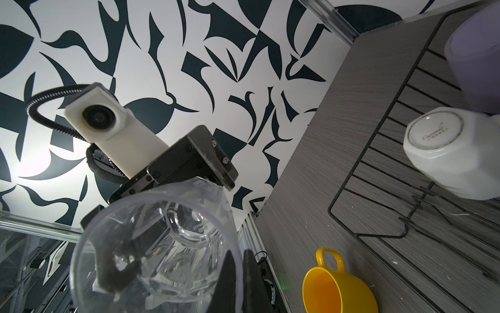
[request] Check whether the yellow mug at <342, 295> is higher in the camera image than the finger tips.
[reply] no
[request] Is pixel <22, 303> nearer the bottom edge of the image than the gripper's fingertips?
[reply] yes
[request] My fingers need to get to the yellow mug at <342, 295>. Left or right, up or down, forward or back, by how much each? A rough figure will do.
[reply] 15 centimeters to the right / 20 centimeters down / 9 centimeters forward
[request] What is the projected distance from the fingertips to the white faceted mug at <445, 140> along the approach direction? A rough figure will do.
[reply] 11 centimeters
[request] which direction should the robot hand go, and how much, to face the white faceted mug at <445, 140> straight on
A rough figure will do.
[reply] 21 centimeters to the right / 2 centimeters up
